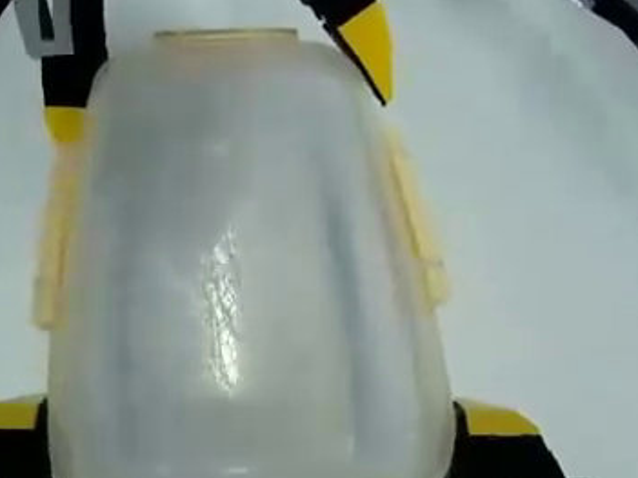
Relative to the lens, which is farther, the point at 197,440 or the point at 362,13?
the point at 362,13

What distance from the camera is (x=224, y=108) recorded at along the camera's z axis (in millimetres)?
122

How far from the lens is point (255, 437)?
82 millimetres

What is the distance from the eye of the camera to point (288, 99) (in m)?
0.133

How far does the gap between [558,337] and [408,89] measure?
0.635 ft

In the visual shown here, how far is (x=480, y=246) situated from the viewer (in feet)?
0.692

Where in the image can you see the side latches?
[51, 239]

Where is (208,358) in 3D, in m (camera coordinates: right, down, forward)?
(-0.027, 0.030, 0.090)

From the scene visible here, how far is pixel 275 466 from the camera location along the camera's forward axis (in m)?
0.079

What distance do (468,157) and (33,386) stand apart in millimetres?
279

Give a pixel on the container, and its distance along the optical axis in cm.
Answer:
(229, 284), 10.0 cm

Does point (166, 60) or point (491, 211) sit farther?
point (491, 211)

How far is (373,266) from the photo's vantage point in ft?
0.370

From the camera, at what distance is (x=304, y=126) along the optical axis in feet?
0.425

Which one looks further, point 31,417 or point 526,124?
point 526,124

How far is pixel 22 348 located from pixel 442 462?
17.4 centimetres

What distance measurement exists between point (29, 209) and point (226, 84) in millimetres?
131

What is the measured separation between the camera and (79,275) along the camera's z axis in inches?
3.65

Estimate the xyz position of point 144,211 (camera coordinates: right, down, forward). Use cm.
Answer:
(-4.9, -0.8, 10.2)
